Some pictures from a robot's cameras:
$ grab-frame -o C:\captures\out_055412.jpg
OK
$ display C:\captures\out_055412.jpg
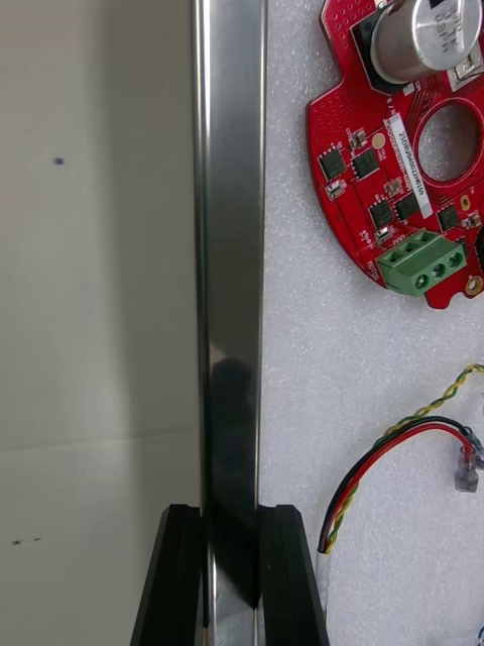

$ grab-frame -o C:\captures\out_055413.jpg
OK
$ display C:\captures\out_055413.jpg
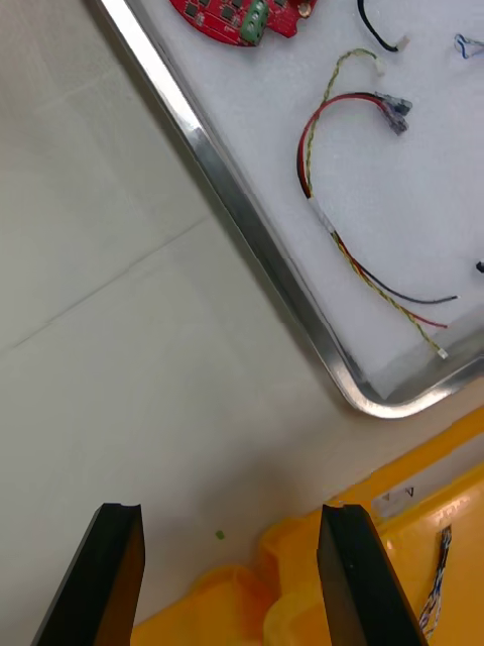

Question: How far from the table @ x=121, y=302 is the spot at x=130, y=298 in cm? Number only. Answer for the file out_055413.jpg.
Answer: 0.6

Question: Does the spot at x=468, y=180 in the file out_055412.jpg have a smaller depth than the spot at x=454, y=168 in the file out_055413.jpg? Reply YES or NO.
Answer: YES

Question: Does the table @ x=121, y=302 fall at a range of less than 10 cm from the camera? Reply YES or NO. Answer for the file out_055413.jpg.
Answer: NO

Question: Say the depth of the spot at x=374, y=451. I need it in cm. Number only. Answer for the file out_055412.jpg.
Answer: 15.6

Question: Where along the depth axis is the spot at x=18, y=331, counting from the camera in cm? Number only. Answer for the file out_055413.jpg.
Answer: 23.4

